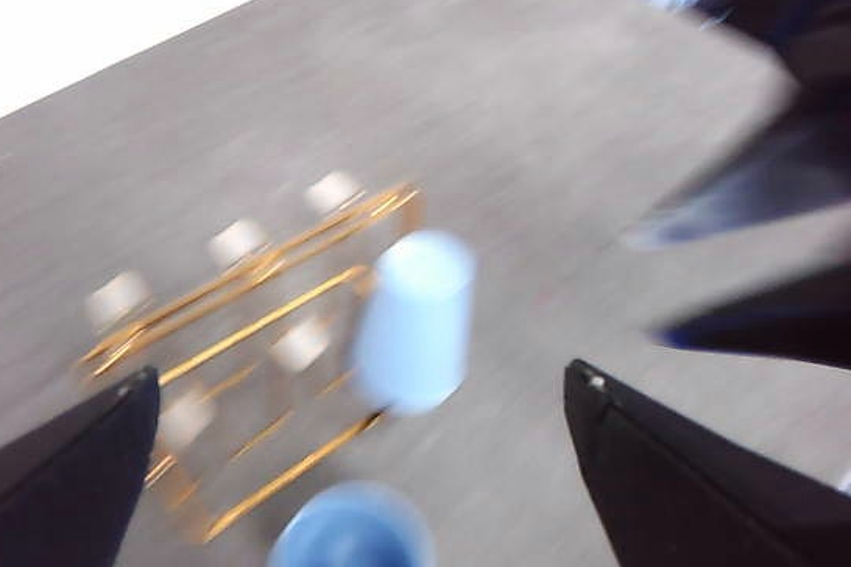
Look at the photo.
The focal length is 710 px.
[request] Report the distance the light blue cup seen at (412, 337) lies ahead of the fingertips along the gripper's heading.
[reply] 301 mm
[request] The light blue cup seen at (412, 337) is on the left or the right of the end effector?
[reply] right
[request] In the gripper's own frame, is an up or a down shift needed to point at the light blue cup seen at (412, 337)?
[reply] down
